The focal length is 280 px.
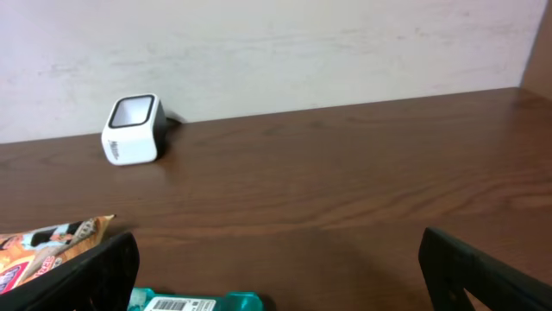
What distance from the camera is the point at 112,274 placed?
0.262 ft

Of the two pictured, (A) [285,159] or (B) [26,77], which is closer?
(A) [285,159]

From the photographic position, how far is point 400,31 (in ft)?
1.739

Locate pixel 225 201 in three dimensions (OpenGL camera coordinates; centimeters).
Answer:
(-6.4, -6.4, -37.6)

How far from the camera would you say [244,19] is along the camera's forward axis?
51.2 centimetres

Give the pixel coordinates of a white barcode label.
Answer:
(177, 303)

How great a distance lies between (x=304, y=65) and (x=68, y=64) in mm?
465

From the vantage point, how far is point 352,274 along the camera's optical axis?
0.265m

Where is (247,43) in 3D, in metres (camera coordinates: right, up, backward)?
(-0.050, 0.211, -0.534)

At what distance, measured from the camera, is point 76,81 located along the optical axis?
1.842ft

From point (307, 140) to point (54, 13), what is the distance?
50.8 cm

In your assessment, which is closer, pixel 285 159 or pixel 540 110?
pixel 285 159

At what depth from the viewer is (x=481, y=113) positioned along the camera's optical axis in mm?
513

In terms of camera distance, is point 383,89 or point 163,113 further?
point 383,89

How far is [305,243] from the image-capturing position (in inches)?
11.94

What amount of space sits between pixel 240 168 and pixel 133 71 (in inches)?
12.43

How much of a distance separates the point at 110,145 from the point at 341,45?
1.492ft

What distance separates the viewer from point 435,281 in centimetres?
8.8
